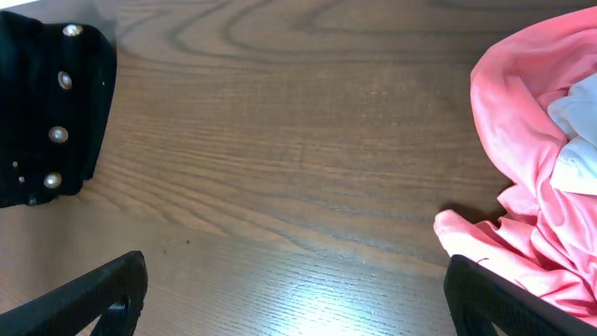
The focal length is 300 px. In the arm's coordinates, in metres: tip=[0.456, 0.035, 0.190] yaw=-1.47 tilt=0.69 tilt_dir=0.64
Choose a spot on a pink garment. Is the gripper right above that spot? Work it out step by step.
Pink garment: pixel (537, 251)
Spot straight below the gripper: (381, 235)
Offset right in the picture: about 0.110 m
Offset up in the picture: about -0.007 m
Picture right, in the arm's axes = (cos(yaw), sin(yaw)) = (cos(-1.47), sin(-1.47)) = (0.101, -0.995)
Picture up, in the arm's axes = (-sin(yaw), cos(yaw)) = (0.995, 0.101)
Move = offset right * picture right + offset up * picture up = 0.110 * (0.101, -0.995) + (-0.007) * (0.995, 0.101) = (0.004, -0.110) m
New position = tip + move = (0.456, 0.035) + (0.004, -0.110) = (0.460, -0.075) m
Distance to move = sqrt(0.004^2 + (-0.110)^2) = 0.110 m
Lined up (within 0.02 m)? 0.110 >= 0.02, so no
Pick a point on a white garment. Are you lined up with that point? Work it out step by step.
White garment: pixel (573, 110)
Spot straight below the gripper: (381, 235)
Offset right in the picture: about 0.135 m
Offset up in the picture: about 0.089 m
Picture right, in the arm's axes = (cos(yaw), sin(yaw)) = (cos(-1.47), sin(-1.47)) = (0.101, -0.995)
Picture up, in the arm's axes = (-sin(yaw), cos(yaw)) = (0.995, 0.101)
Move = offset right * picture right + offset up * picture up = 0.135 * (0.101, -0.995) + 0.089 * (0.995, 0.101) = (0.102, -0.125) m
New position = tip + move = (0.456, 0.035) + (0.102, -0.125) = (0.558, -0.090) m
Distance to move = sqrt(0.102^2 + (-0.125)^2) = 0.161 m
Lined up (within 0.02 m)? 0.161 >= 0.02, so no
